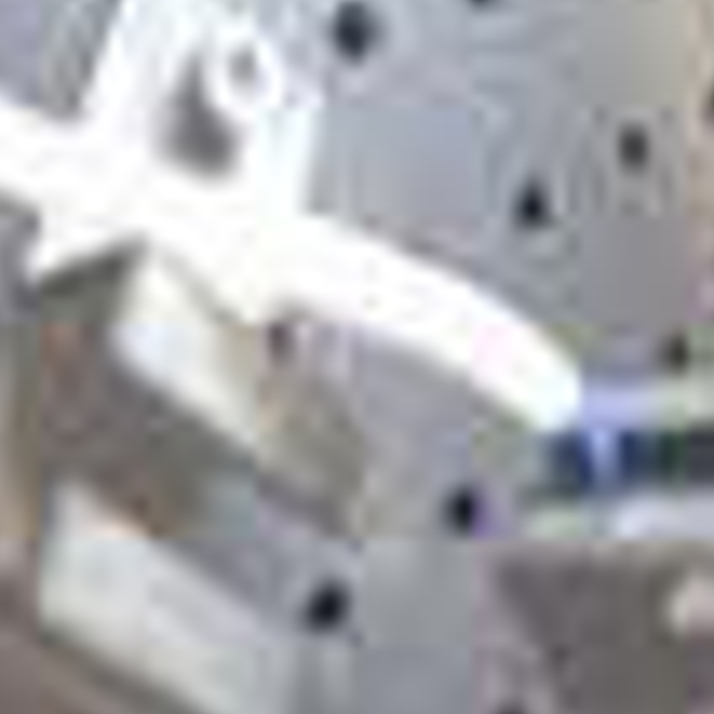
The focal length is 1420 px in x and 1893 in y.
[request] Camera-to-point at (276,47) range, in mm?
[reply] about 169 mm
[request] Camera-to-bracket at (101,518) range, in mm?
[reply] about 121 mm
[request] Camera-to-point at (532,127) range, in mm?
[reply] about 197 mm
